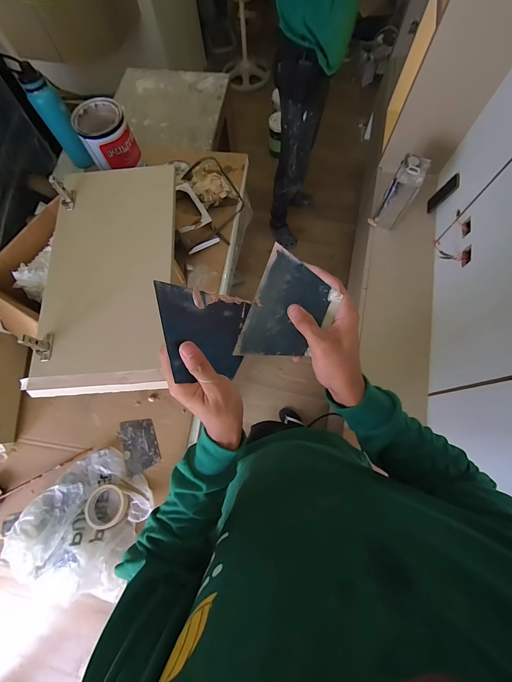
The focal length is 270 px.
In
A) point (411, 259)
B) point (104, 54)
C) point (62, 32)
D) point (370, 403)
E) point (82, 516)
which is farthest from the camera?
point (104, 54)

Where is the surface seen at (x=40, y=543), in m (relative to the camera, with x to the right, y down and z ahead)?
(-0.507, 0.476, 0.644)

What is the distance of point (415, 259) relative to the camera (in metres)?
1.226

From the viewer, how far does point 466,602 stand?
7.19 inches

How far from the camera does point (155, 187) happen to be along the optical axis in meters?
0.816

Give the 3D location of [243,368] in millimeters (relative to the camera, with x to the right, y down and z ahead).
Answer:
(-72, 164, 1601)

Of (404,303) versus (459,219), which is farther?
(404,303)

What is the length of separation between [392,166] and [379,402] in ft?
4.752

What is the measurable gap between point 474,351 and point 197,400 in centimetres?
92.0

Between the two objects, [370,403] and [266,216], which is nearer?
[370,403]

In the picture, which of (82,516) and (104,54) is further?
(104,54)

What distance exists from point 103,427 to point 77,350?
0.767 ft

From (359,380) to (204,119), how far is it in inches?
60.26

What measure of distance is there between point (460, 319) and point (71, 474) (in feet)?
4.095

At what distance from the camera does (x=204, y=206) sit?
93.6 centimetres

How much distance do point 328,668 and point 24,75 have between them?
1.400 metres

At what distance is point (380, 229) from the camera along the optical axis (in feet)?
4.047

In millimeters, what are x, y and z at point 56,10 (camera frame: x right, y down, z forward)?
(-1027, -1703, 1410)

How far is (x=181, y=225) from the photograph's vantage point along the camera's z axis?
87.6 centimetres

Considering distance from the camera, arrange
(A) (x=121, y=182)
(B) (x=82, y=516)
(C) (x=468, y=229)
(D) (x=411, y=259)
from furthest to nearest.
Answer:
1. (D) (x=411, y=259)
2. (C) (x=468, y=229)
3. (A) (x=121, y=182)
4. (B) (x=82, y=516)

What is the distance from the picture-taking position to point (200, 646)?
0.695 feet

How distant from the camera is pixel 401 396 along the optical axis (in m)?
1.213

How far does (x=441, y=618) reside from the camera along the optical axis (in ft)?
0.587
